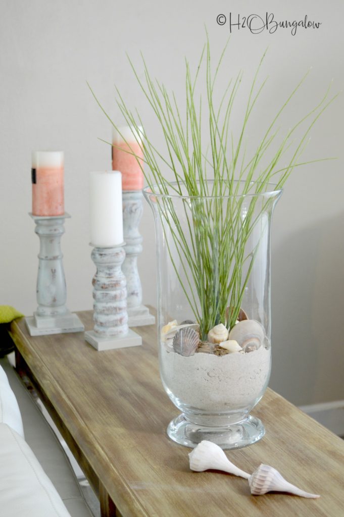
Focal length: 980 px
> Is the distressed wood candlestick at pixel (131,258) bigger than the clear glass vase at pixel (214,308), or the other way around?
the clear glass vase
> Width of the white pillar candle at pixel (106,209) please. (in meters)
about 0.06 m
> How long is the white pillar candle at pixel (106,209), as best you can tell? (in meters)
about 0.14 m
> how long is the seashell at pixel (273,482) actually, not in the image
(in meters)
about 0.10 m
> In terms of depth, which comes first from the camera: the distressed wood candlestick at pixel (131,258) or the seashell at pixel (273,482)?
the seashell
